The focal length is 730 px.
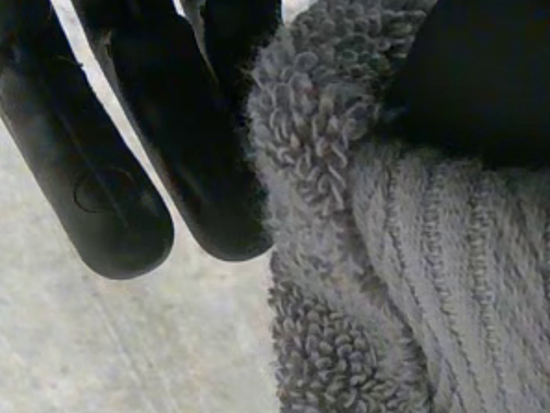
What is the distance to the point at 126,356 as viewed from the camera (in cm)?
70.8

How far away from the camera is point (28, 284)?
0.698m

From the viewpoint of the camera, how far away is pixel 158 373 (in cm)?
71.3

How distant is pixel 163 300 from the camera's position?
28.84 inches

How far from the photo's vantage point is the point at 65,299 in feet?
2.310

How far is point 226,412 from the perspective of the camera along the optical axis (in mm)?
723

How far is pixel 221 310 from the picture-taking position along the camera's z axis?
29.47 inches
